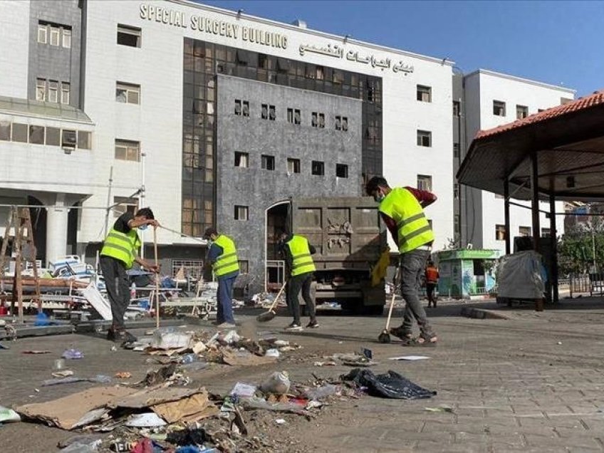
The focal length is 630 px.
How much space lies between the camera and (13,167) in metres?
29.3

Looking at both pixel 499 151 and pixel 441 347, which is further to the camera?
pixel 499 151

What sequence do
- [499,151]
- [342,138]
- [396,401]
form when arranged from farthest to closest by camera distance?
1. [342,138]
2. [499,151]
3. [396,401]

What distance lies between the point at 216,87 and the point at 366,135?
11.6 m

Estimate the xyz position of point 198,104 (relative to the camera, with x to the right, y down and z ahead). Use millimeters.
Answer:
(-6131, -7226, 37094)

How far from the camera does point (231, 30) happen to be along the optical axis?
38.5 m

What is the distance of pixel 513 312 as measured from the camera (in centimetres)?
1363

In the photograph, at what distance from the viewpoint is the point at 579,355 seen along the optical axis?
707cm

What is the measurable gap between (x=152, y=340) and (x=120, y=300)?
4.39 ft

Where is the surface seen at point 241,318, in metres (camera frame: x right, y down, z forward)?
(-1.41, 2.16, 14.70)

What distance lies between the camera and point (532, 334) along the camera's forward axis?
9594 millimetres

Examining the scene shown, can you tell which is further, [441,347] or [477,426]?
[441,347]

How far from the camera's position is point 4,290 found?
686 inches

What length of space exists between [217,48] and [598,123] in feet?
95.5

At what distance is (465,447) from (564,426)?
83 cm

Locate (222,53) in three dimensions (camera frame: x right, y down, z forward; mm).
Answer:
(-4829, -10501, 38125)

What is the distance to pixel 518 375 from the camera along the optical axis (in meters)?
5.74

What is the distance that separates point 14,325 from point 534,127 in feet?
34.6

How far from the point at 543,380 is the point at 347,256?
34.7 feet

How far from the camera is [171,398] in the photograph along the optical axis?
4.18 metres

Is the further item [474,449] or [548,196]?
[548,196]

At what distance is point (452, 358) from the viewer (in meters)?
6.86

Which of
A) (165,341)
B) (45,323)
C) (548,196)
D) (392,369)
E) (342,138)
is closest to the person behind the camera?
(392,369)
